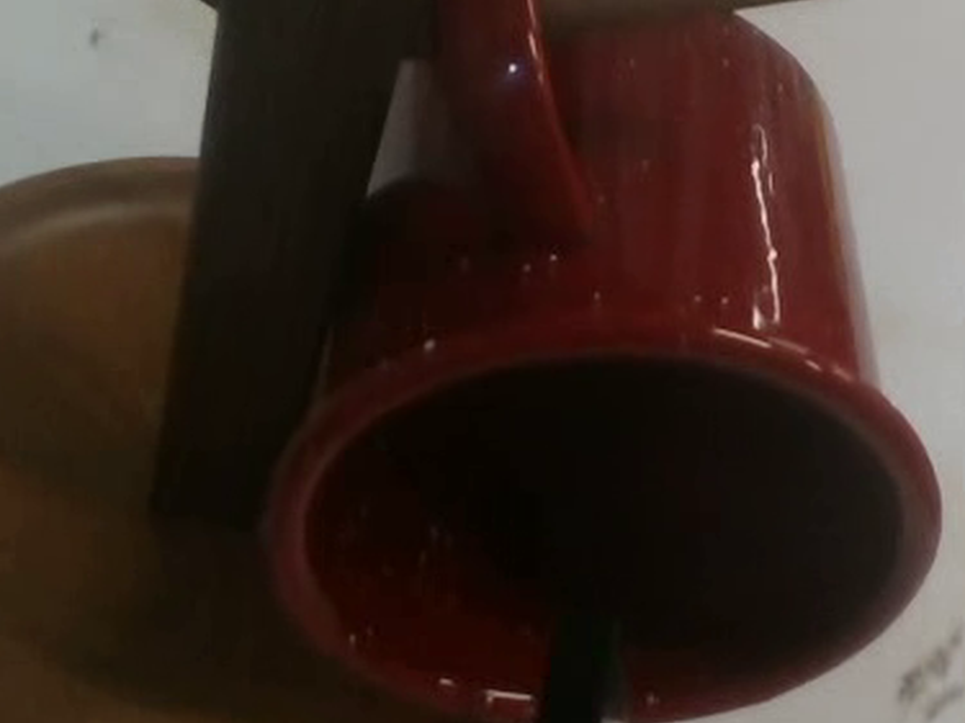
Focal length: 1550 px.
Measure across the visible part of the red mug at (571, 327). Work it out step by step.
Actual size: about 8.4 cm
Edge pixels: (357, 263), (911, 430)
Size in pixels = sqrt((911 - 357)^2 + (430 - 263)^2) = 579 px
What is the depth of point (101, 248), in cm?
32.5
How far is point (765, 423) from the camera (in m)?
0.273
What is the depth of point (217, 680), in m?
0.278
